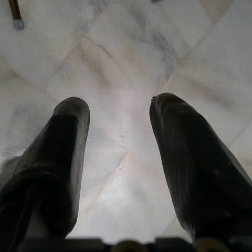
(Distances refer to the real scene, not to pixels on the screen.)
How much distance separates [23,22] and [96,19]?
8.20 inches

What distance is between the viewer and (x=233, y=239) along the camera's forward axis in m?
0.07

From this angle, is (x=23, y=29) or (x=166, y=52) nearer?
(x=23, y=29)

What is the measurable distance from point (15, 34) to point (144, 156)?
0.53m

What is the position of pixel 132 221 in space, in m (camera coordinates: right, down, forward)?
(0.021, 0.316, 0.702)

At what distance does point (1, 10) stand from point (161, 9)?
0.47m

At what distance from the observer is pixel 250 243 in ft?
0.21

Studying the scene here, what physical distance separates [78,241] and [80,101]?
0.188 feet

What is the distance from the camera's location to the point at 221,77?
74.1cm

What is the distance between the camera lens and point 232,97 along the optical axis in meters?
0.76

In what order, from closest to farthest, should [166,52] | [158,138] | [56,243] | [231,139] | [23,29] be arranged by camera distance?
1. [56,243]
2. [158,138]
3. [23,29]
4. [166,52]
5. [231,139]

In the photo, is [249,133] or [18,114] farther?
[249,133]

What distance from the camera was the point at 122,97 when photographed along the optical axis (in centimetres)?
65.9

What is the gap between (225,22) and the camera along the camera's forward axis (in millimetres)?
734

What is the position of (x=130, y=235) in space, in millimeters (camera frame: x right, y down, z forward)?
(14, 363, 705)

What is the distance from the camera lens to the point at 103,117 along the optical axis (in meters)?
0.65

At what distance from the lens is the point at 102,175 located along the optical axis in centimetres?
66.7
